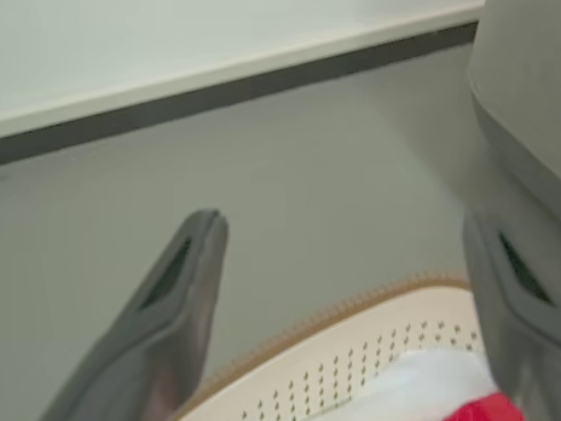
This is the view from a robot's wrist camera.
* **deeper of the spot at pixel column 206, row 68 and the spot at pixel column 492, row 284:** The spot at pixel column 206, row 68.
* **the spot at pixel column 273, row 184 camera depth:** 70.7 centimetres.
* **direct distance the spot at pixel column 532, row 116–the spot at pixel column 492, row 284:** 52.6 centimetres.
* **depth at the spot at pixel column 264, row 26:** 74.5 centimetres.
* **camera proximity the spot at pixel column 410, row 177 vs the spot at pixel column 532, row 116:** The spot at pixel column 532, row 116.
* **the spot at pixel column 206, row 68 ↔ the spot at pixel column 264, row 26 distance:** 9.2 centimetres.
* **camera depth of the spot at pixel column 181, row 128:** 77.6 centimetres.
